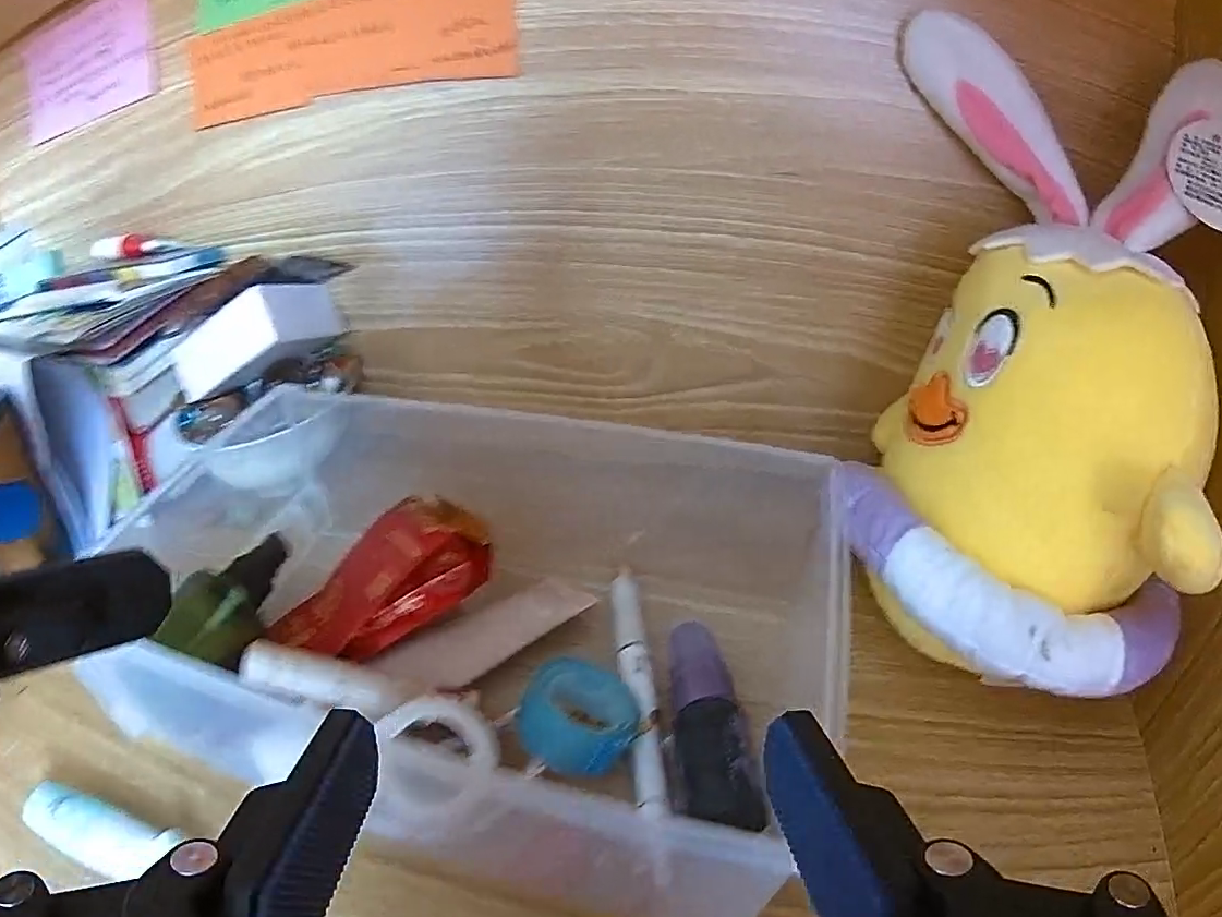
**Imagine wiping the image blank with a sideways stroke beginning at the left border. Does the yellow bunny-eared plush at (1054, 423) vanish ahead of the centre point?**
No

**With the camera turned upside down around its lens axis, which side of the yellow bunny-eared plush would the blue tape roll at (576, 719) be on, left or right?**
Right

